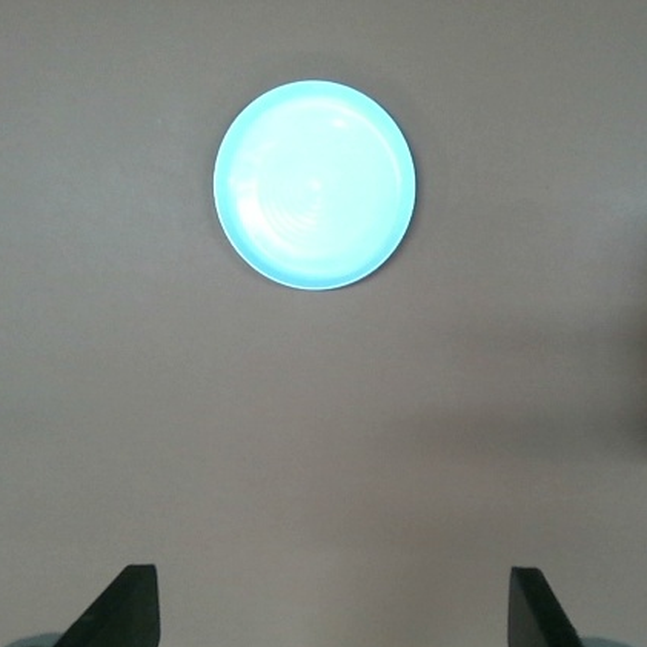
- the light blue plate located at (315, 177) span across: 7.2 inches
